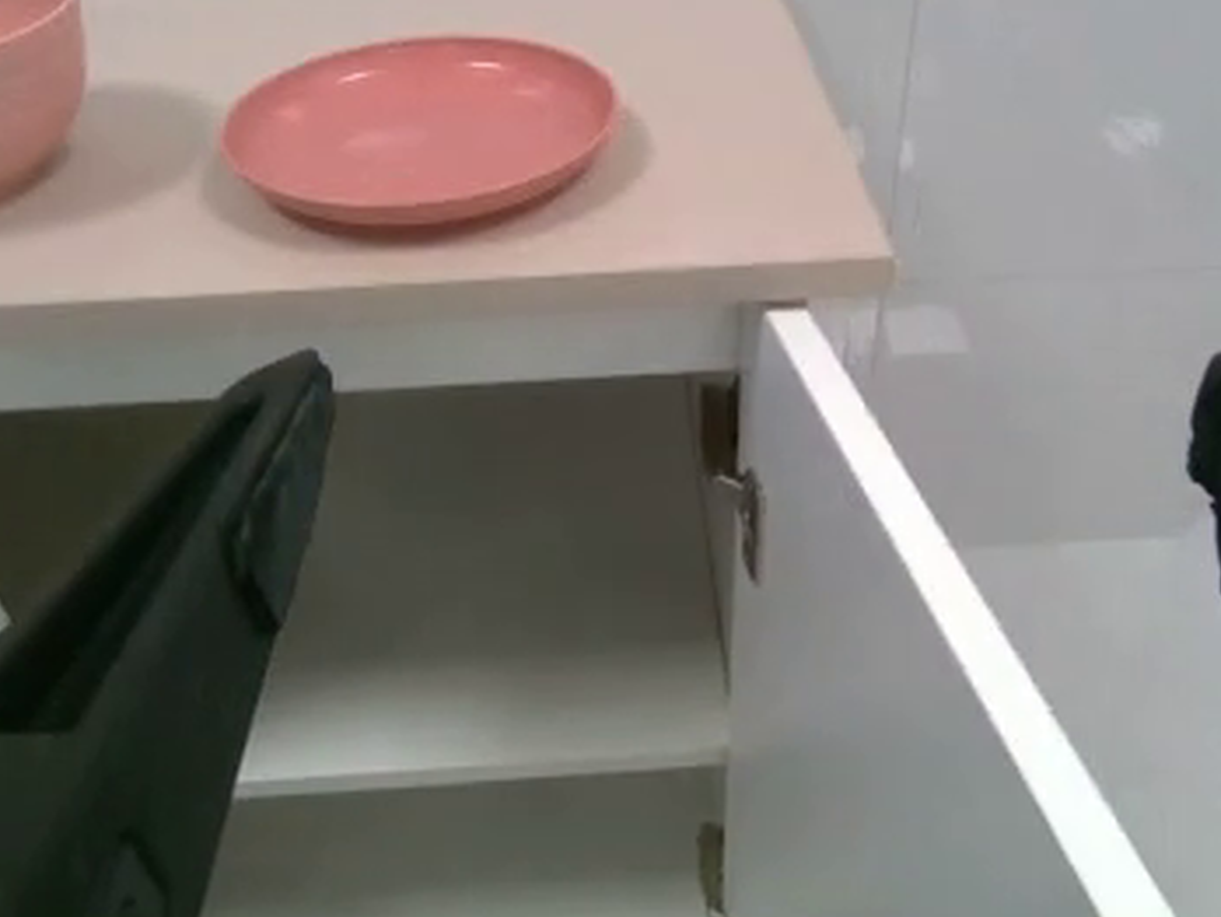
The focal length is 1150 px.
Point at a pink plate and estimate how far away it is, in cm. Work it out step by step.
Position in the image: (404, 134)
Endpoints: (225, 133), (610, 133)
Apparent span = 610 - 225 = 385 px
True span ≈ 16.5 cm
Distance = focal length × true span / apparent span = 1150 × 16.5 / 385 = 49.3 cm
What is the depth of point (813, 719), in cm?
47.3
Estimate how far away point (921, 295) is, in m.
1.189
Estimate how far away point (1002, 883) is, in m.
0.316
